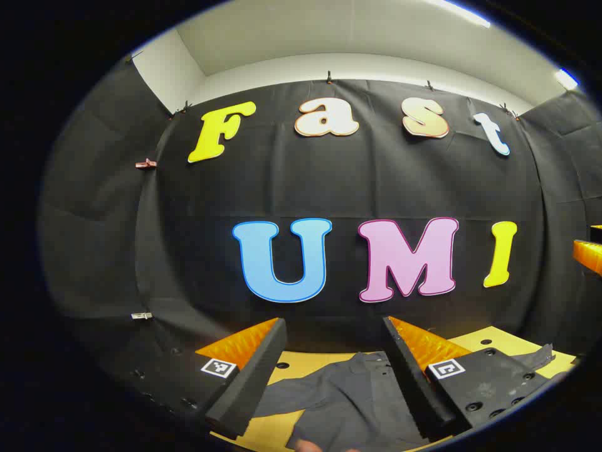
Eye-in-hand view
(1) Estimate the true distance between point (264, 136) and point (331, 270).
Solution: 24.0 inches
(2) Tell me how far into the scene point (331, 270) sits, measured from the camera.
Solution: 24.9 inches
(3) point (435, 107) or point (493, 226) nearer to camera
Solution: point (493, 226)
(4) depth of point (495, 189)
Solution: 19.5 inches
